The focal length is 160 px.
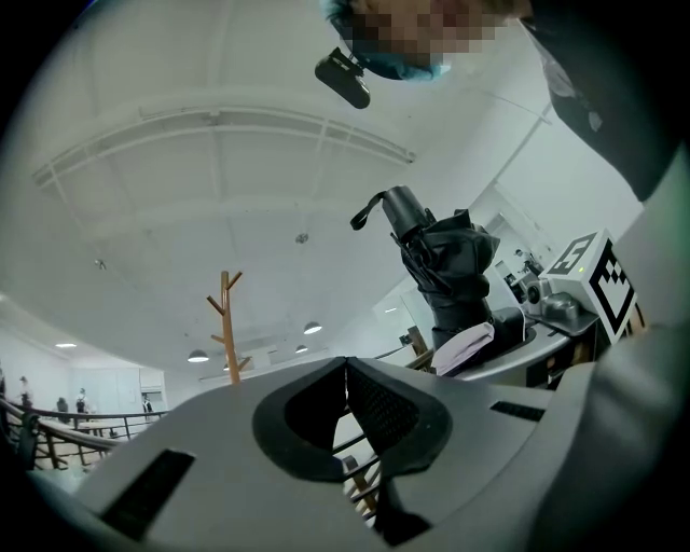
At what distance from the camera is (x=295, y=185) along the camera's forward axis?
2193mm

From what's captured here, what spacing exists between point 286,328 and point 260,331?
926 mm

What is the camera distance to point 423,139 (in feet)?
6.480

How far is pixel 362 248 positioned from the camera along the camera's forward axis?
371.1cm

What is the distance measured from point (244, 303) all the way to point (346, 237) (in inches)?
119.40

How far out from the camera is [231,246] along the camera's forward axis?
2.520 m

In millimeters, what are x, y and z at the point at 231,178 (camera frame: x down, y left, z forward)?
(-1314, 1501, 1710)

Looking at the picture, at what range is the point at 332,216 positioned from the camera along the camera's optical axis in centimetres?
287.3

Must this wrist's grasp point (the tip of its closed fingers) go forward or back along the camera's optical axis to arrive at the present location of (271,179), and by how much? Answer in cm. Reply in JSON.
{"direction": "forward", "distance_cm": 186.0}

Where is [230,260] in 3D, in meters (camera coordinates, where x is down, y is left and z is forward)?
(-0.323, 2.176, 2.729)

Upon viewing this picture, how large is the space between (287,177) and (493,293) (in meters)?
4.655

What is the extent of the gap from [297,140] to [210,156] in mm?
1096

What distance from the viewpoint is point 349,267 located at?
415.8cm

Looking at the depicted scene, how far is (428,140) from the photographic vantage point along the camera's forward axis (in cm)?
200.1

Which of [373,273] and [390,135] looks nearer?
[390,135]

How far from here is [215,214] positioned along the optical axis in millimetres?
1976

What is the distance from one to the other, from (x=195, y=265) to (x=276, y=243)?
1.642 metres

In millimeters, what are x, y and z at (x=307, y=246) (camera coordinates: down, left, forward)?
(-625, 741, 3208)

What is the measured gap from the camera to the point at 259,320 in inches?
182.03

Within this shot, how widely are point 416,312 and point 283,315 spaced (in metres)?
4.018

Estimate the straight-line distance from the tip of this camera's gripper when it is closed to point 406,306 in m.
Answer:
4.968

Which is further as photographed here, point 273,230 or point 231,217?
point 273,230

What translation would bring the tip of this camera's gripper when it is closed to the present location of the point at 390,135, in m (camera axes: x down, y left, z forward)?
(-2.069, -0.646, 1.723)

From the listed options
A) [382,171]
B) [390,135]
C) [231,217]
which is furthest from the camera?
[382,171]

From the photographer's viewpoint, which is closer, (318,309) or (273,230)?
(273,230)

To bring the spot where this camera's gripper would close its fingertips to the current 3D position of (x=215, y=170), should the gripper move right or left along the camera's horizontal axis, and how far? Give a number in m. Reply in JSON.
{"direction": "left", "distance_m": 1.654}

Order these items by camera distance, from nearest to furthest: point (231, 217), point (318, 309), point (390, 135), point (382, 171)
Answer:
point (390, 135), point (231, 217), point (382, 171), point (318, 309)
